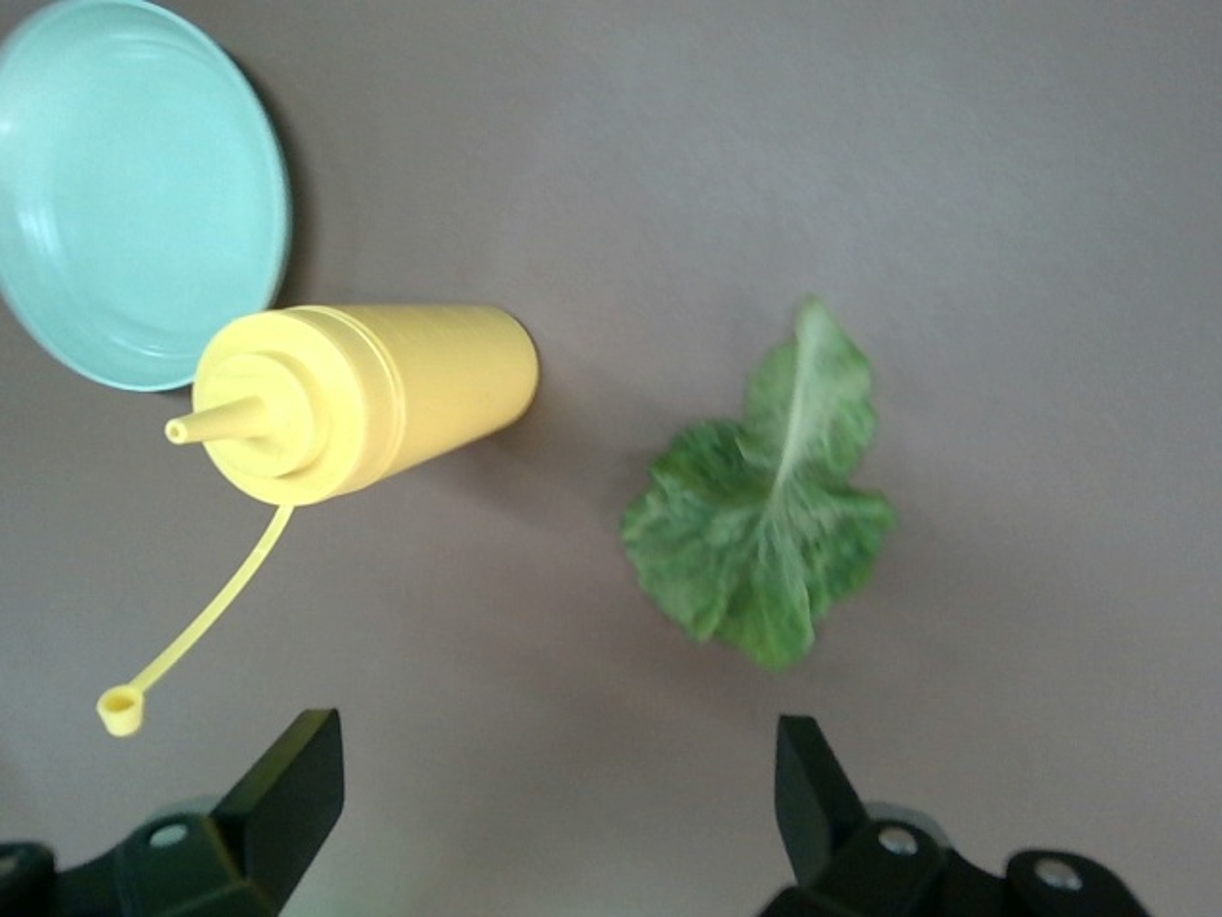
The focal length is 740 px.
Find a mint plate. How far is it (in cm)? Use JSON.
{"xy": [134, 191], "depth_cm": 40.8}
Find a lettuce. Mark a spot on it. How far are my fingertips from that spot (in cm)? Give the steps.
Where the fingertips would meet: pixel (566, 731), depth ≈ 16.4 cm
Lettuce: pixel (774, 505), depth ≈ 34.2 cm
Ahead = object depth - fingertip depth = 34.2 - 16.4 = 17.8 cm
Right of the fingertips ≈ 8.4 cm
Down from the fingertips ≈ -4.0 cm
Straight-line distance = √(ahead² + right² + down²) = √(17.8² + 8.4² + (-4.0)²) = 20.1 cm
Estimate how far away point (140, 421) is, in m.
0.446
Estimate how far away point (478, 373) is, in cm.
30.5
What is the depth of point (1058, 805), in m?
0.354
